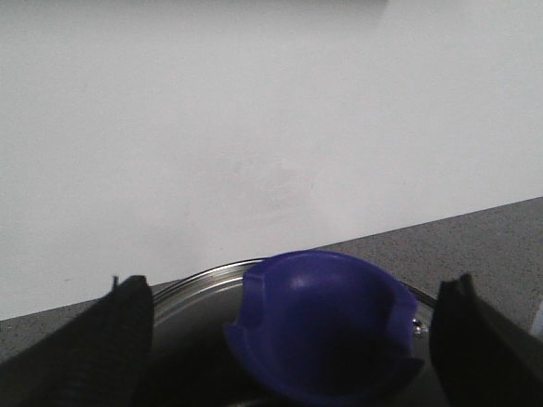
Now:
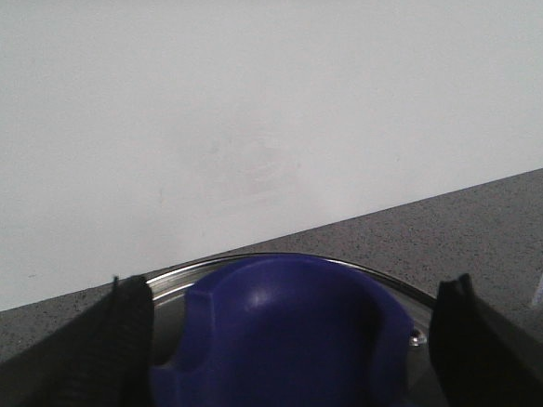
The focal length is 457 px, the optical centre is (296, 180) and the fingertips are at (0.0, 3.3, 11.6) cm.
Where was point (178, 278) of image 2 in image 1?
[211, 277]
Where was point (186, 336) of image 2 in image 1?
[245, 306]
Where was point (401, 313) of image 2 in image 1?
[409, 298]
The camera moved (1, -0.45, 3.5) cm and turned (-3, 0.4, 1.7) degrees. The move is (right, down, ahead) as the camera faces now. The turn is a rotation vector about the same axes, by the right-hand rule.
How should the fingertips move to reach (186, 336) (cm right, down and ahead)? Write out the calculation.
In image 1: (245, 306)
Lens distortion: small
Corrected for the turn = (245, 306) rotated by (3, -0.4, -1.7) degrees = (246, 282)
Disparity in x = 246 - 186 = 60 px
Pixels from centre = 246 - 296 = -50 px
Depth = (focal length · move right - pixels from centre · move ahead) / disparity = (457 · 1 - (-50) · 3.5) / 60 = (457 - (-175)) / 60 = 632 / 60 = 10.5 cm
Right of the camera = (x - centre x) · depth / focal length = (186 - 296) · 10.5 / 457 = -2.5 cm
Down from the camera = (y - centre y) · depth / focal length = (336 - 180) · 10.5 / 457 = 3.6 cm
Offset = (right, down, depth) - fingertips = (-2.5, 3.6, 10.5) - (0.0, 3.3, 11.6) = (-2.5, 0.3, -1.1) cm
Between the fingers? maybe
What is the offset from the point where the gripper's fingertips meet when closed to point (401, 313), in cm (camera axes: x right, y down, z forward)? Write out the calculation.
In image 1: (409, 298)
Lens distortion: small
Corrected for the turn = (409, 298) rotated by (3, -0.4, -1.7) degrees = (407, 269)
Disparity in y = 269 - 313 = -44 px
Pixels from centre = 269 - 180 = 89 px
Depth = (focal length · move down - pixels from centre · move ahead) / disparity = (457 · (-0.45) - 89 · 3.5) / (-44) = (-205.65 - 311.5) / (-44) = -517.15 / (-44) = 11.8 cm
Right of the camera = (x - centre x) · depth / focal length = (401 - 296) · 11.8 / 457 = 2.7 cm
Down from the camera = (y - centre y) · depth / focal length = (313 - 180) · 11.8 / 457 = 3.4 cm
Offset = (right, down, depth) - fingertips = (2.7, 3.4, 11.8) - (0.0, 3.3, 11.6) = (2.7, 0.1, 0.2) cm
Between the fingers? maybe
